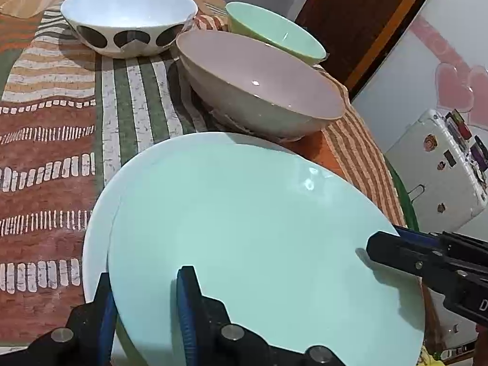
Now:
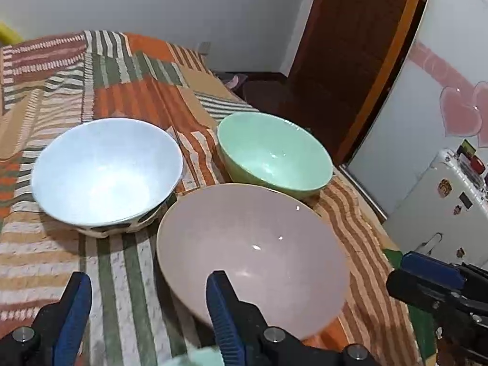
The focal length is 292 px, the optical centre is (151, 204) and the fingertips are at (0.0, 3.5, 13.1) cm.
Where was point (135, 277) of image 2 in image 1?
[150, 80]
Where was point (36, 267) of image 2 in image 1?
[53, 76]
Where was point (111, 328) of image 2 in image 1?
[125, 114]
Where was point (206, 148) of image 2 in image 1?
[213, 24]
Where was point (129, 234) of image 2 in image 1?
[145, 57]
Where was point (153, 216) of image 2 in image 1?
[168, 43]
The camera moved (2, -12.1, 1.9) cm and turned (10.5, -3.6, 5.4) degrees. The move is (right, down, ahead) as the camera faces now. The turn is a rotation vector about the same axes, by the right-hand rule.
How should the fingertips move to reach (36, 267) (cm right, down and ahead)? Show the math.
In image 1: (53, 76)
Lens distortion: too large to triangulate
Depth by eye ≈ 24.5 cm
Right of the camera ≈ -10.3 cm
Down from the camera ≈ 5.7 cm
From the fingertips = (right, down, depth) - fingertips = (-10.3, 5.7, 24.5) - (0.0, 3.5, 13.1) = (-10.3, 2.2, 11.4) cm
If I closed now, would that point be between the fingertips? no
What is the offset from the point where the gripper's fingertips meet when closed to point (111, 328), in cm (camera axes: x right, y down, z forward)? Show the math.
In image 1: (125, 114)
Lens distortion: too large to triangulate
Depth by eye ≈ 20.5 cm
Right of the camera ≈ -3.0 cm
Down from the camera ≈ 9.4 cm
From the fingertips = (right, down, depth) - fingertips = (-3.0, 9.4, 20.5) - (0.0, 3.5, 13.1) = (-3.0, 5.9, 7.4) cm
If I closed now, would that point be between the fingertips? no
